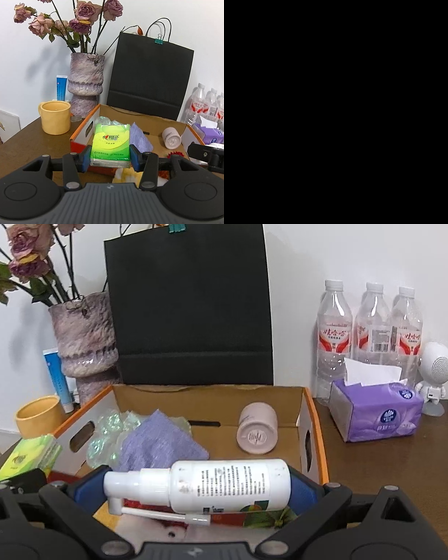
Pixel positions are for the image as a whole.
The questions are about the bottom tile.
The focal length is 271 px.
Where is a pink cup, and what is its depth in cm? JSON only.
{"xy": [258, 434], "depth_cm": 35.0}
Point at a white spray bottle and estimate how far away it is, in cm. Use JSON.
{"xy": [213, 483], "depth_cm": 11.7}
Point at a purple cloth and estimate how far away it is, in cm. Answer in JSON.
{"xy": [159, 445], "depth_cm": 33.2}
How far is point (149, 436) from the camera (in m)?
0.336
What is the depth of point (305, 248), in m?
0.386
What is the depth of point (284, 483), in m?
0.117
